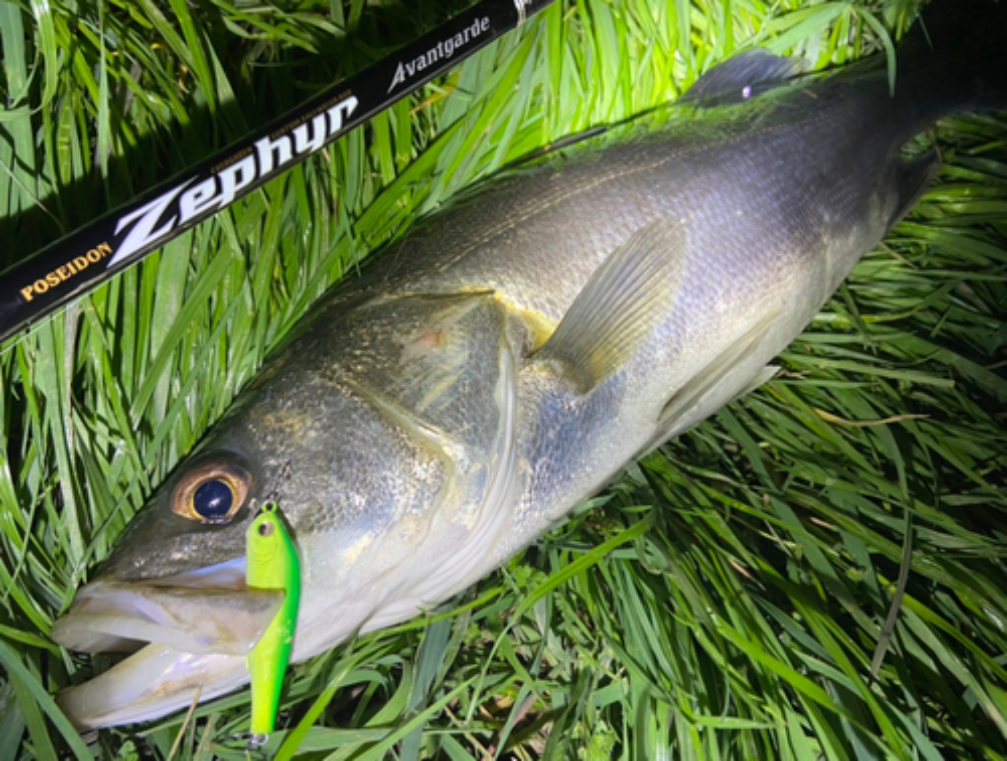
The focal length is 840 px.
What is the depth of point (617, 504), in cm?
37.2
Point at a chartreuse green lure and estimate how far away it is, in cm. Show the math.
Pixel: (280, 631)
Edges: (262, 743), (274, 504)
Span in pixels = sqrt((274 - 262)^2 + (743 - 504)^2) = 239 px
Real span ≈ 7.5 cm
Depth = focal length * real span / span in pixels = 840 * 7.5 / 239 = 26.4 cm
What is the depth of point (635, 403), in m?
0.323
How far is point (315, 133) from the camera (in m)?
0.314
